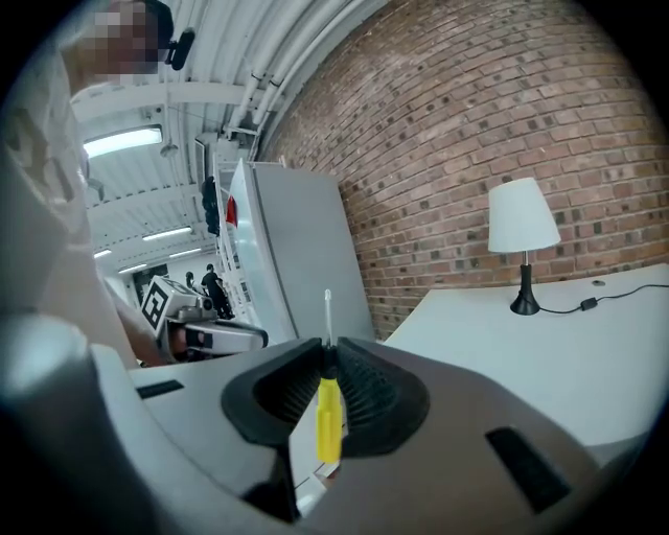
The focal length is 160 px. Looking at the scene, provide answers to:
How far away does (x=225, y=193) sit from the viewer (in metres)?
0.99

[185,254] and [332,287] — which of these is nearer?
[332,287]

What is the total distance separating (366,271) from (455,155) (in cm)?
77.4

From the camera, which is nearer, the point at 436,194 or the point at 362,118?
the point at 436,194

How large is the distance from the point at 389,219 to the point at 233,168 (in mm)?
1217

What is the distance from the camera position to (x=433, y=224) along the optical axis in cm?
63.2

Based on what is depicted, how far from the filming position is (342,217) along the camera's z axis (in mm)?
896

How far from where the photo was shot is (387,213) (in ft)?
2.60

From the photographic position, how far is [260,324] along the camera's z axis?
0.91 metres

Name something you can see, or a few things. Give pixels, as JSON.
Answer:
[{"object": "screwdriver", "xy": [327, 416]}]

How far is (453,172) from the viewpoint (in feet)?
1.66

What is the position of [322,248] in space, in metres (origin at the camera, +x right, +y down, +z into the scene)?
(-0.047, -0.070, 0.778)

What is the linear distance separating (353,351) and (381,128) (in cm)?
98.9

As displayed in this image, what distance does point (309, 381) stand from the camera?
87 mm

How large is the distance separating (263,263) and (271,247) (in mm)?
77

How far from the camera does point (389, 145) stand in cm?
67.0

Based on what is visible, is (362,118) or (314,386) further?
(362,118)

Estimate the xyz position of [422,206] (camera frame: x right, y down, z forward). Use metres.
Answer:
(0.420, -0.259, 0.647)
